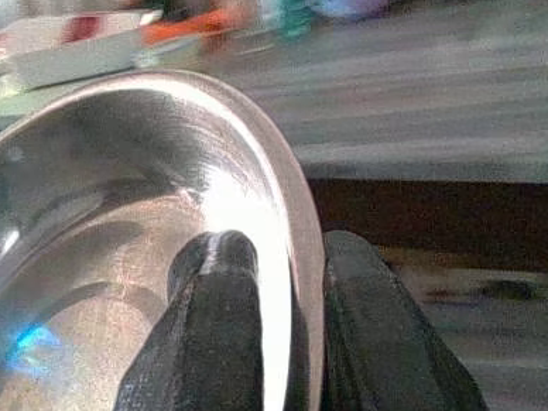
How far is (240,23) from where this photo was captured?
933 millimetres

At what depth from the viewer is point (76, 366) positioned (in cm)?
15.4

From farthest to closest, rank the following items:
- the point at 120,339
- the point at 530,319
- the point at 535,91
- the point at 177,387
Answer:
the point at 530,319 > the point at 535,91 > the point at 120,339 > the point at 177,387

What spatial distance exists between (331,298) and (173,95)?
0.255 feet

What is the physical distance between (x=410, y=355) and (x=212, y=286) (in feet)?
0.085

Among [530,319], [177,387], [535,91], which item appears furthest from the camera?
[530,319]

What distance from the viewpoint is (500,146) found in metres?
0.369

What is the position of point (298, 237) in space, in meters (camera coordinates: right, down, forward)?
(0.004, 0.005, 0.089)

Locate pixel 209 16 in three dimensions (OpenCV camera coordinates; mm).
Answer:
(-114, -333, 1011)

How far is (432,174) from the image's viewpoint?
37.3 cm

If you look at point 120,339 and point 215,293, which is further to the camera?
point 120,339

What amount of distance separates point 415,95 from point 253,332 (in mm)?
446

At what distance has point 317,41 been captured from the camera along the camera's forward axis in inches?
30.57

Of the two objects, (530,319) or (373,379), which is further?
(530,319)

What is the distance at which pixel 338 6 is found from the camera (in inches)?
33.08

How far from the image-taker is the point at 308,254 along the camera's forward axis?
0.086m

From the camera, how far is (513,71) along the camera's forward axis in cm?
49.0

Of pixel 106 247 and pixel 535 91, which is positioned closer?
pixel 106 247

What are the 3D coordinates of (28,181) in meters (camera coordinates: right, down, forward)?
(-0.077, -0.008, 0.174)

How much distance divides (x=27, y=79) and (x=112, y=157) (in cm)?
68.4

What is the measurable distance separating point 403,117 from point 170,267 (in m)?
0.329

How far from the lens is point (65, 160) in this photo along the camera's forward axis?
17.1cm
